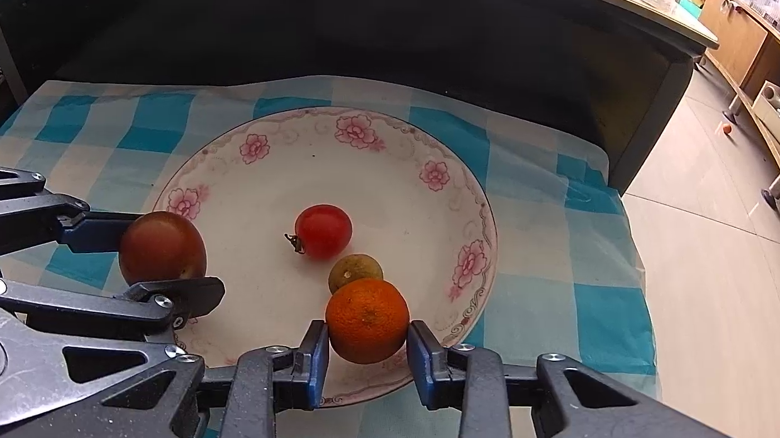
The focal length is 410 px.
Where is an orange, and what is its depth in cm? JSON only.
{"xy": [367, 314], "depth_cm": 13.8}
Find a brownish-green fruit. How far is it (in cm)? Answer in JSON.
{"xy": [355, 266], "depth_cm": 19.3}
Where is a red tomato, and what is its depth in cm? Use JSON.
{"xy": [324, 229], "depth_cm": 20.7}
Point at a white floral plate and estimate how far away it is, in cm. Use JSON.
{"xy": [417, 206], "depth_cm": 23.7}
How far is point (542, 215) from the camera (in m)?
0.245
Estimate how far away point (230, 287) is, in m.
0.209
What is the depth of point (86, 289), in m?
0.212
